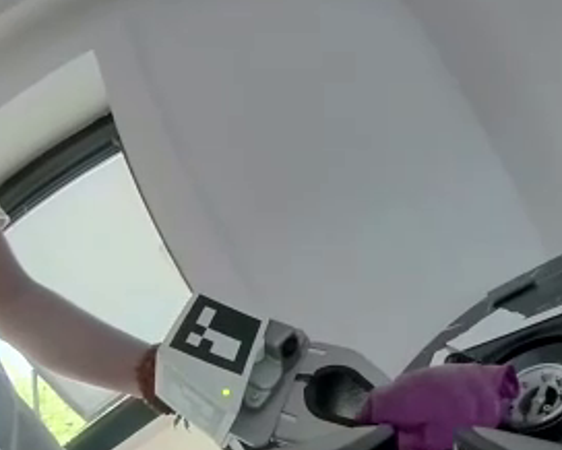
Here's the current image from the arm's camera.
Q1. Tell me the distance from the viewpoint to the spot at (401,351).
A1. 29.0 in or so.

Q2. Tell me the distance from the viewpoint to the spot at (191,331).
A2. 8.5 in or so.

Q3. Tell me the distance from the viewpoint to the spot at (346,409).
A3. 8.8 in or so.

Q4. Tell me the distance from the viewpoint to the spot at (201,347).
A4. 8.2 in or so.

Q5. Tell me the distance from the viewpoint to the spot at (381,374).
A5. 9.4 in or so.

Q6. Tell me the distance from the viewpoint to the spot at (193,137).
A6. 33.0 in or so.

